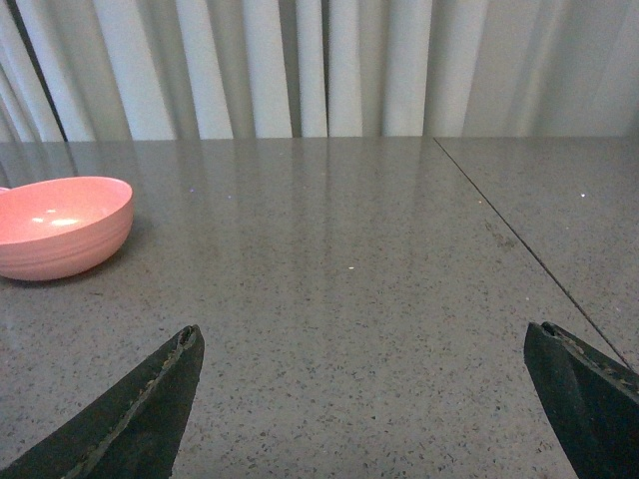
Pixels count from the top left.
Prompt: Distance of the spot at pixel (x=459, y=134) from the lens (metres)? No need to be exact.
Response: about 0.73 metres

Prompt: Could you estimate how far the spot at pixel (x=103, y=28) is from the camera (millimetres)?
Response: about 618 millimetres

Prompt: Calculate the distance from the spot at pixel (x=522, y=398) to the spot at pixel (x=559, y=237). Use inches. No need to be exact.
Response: about 9 inches

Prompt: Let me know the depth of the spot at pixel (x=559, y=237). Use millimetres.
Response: about 393 millimetres

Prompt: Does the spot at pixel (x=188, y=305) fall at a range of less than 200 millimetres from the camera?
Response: nope

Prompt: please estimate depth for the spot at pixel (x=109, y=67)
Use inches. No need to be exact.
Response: about 26 inches

